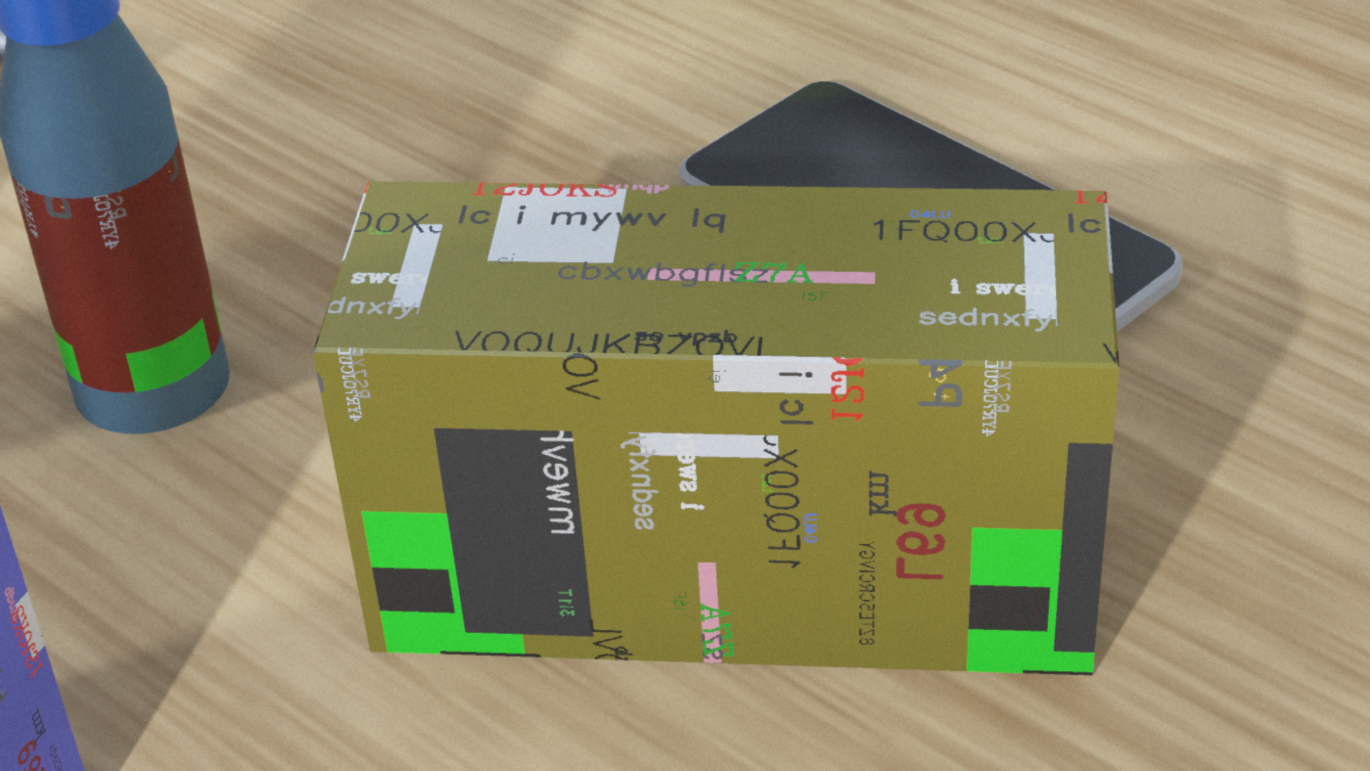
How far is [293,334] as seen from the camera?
27.20 inches

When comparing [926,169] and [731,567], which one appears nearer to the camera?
[731,567]

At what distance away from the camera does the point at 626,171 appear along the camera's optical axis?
0.744m

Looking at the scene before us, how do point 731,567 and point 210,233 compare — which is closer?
point 731,567

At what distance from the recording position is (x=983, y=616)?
565 mm

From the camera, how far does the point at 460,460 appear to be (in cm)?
54.8

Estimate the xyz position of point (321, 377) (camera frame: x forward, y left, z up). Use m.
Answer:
(0.535, 0.081, 0.002)

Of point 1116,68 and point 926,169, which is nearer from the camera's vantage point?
point 926,169

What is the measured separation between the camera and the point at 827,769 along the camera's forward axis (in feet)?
1.830

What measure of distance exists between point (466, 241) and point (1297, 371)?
241mm

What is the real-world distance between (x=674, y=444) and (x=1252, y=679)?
0.498 ft

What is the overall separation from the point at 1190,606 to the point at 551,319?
0.178 m

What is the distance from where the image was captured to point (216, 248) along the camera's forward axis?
72.4cm

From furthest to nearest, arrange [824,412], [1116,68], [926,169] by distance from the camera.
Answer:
[1116,68], [926,169], [824,412]

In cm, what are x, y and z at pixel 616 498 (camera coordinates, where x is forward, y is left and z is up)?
(55.1, 1.6, -2.6)

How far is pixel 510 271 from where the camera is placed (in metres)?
0.548

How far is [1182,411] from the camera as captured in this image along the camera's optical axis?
0.647 m

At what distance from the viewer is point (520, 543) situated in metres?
0.563

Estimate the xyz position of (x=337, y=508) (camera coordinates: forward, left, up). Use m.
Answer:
(0.634, 0.091, -0.032)

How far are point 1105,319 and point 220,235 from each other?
31.0 cm

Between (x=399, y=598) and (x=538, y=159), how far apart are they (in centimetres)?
21.2

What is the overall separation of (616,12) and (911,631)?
31.6cm

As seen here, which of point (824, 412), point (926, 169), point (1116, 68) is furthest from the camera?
point (1116, 68)
